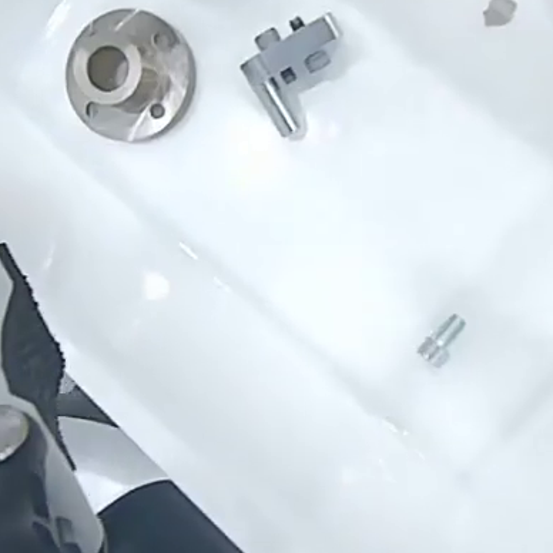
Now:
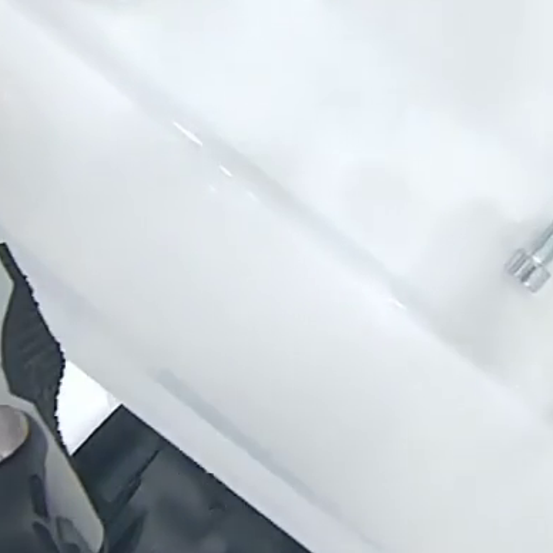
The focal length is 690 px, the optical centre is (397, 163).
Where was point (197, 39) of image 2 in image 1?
[195, 179]
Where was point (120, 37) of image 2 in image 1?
[135, 173]
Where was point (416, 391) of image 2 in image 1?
[346, 462]
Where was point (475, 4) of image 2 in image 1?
[395, 160]
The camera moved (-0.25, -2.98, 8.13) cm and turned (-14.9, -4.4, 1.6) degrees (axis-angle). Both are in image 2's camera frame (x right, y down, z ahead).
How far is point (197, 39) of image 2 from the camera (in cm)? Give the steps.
Same point in image 1: (195, 179)
Lens distortion: small
Corrected for the turn = (195, 179) rotated by (14.9, 4.4, -1.6) degrees = (245, 3)
Disparity in x = 245 - 197 = 48 px
Pixels from centre = 245 - 397 = -152 px
Depth = (focal length · move right - pixels from centre · move ahead) / disparity = (690 · (-0.25) - (-152) · 8.13) / 48 = (-172.5 - (-1235.76)) / 48 = 1063.26 / 48 = 22.2 cm
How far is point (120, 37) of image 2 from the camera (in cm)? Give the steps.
Same point in image 1: (135, 173)
Lens distortion: small
Corrected for the turn = (135, 173) rotated by (14.9, 4.4, -1.6) degrees = (186, -1)
Disparity in x = 186 - 120 = 66 px
Pixels from centre = 186 - 397 = -211 px
Depth = (focal length · move right - pixels from centre · move ahead) / disparity = (690 · (-0.25) - (-211) · 8.13) / 66 = (-172.5 - (-1715.43)) / 66 = 1542.93 / 66 = 23.4 cm
